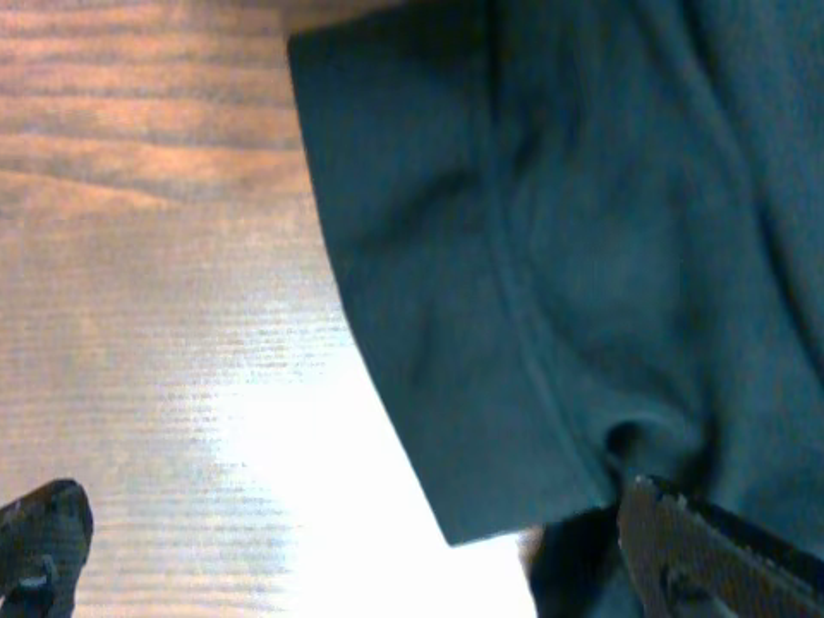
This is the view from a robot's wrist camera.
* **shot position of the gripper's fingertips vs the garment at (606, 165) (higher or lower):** Lower.
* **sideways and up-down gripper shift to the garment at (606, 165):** Right: 9.1 cm and up: 3.1 cm.
